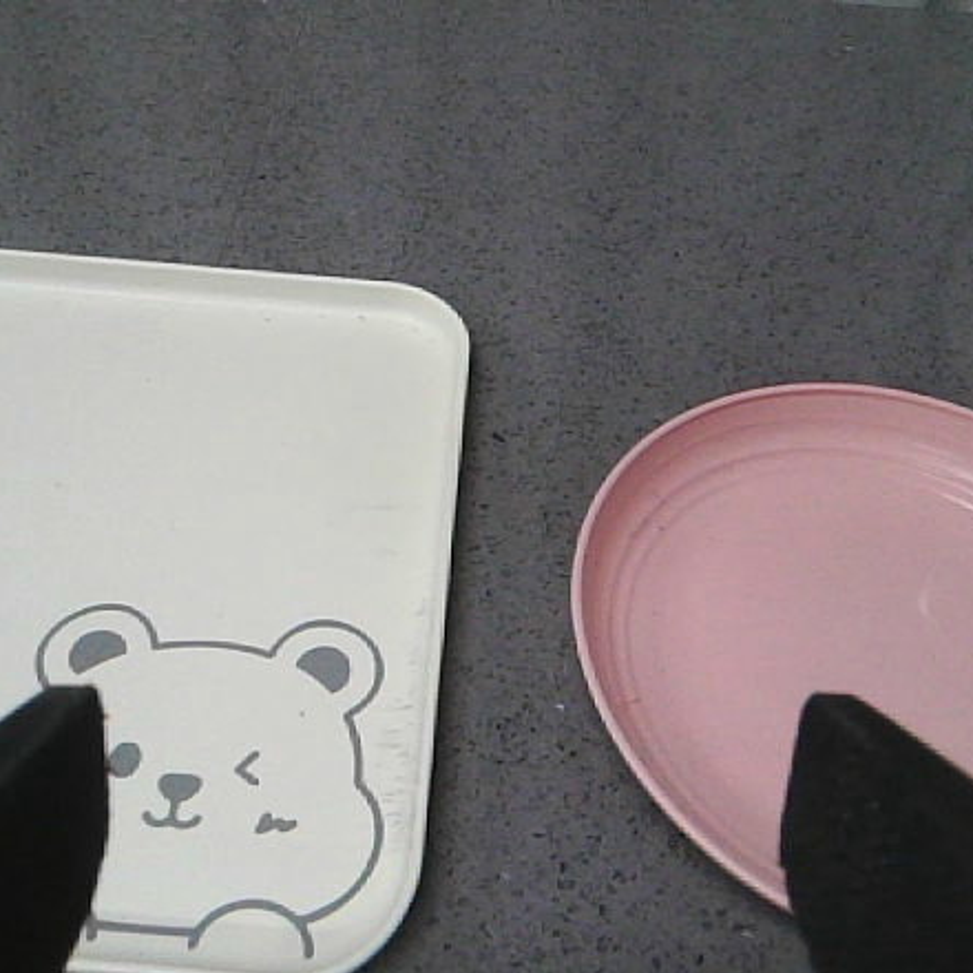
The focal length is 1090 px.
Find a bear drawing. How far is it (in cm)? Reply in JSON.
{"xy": [244, 808], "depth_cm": 30.6}
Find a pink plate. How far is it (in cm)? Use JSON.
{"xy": [887, 547], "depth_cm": 37.0}
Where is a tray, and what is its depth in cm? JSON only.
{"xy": [155, 485], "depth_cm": 37.8}
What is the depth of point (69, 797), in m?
0.107
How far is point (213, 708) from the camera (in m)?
0.325
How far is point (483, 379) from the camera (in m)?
0.423
